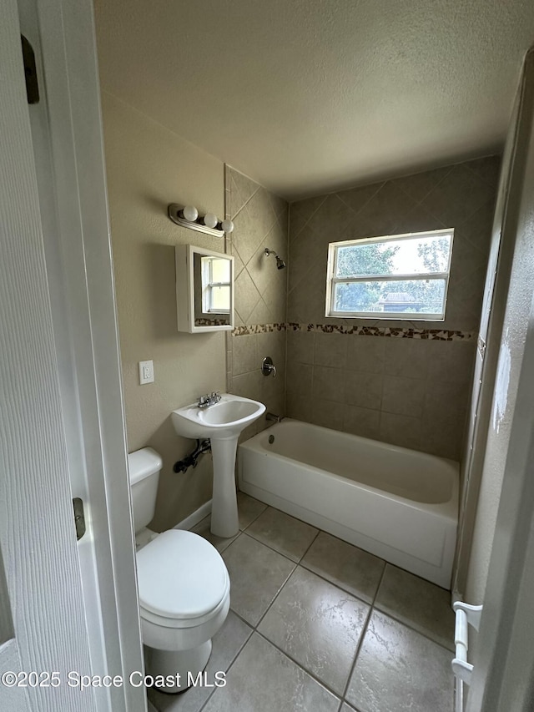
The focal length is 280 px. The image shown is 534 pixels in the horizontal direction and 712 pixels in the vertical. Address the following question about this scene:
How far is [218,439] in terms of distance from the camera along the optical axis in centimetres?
176

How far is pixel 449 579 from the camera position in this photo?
1.53 m

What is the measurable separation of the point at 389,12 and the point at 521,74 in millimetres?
664

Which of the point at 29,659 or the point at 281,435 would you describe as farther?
the point at 281,435

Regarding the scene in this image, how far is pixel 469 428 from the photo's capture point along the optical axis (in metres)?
1.72

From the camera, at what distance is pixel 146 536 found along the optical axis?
145cm

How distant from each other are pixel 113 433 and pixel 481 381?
1.43 meters

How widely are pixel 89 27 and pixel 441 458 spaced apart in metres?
2.65

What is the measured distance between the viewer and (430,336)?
6.93 ft

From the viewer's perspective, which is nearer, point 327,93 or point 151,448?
point 327,93

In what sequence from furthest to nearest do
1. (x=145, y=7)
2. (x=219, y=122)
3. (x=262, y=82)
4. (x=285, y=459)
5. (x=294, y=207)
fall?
(x=294, y=207)
(x=285, y=459)
(x=219, y=122)
(x=262, y=82)
(x=145, y=7)

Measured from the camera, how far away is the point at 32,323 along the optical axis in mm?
367

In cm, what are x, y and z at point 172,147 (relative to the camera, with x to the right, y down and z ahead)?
(-53, -117, 160)

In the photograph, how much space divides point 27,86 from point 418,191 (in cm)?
232

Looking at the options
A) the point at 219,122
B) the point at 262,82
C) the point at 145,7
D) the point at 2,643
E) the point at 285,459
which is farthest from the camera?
the point at 285,459

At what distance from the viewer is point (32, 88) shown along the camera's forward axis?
40cm

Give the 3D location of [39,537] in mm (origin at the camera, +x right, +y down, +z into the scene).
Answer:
(-306, 245, 382)

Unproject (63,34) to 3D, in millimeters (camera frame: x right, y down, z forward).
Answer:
(-302, -477, 421)

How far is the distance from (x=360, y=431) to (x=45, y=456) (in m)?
2.44

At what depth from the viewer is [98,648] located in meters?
0.55

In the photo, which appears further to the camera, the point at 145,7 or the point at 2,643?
the point at 145,7

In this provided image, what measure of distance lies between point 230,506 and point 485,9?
2.53 metres

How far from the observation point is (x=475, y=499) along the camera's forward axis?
127cm
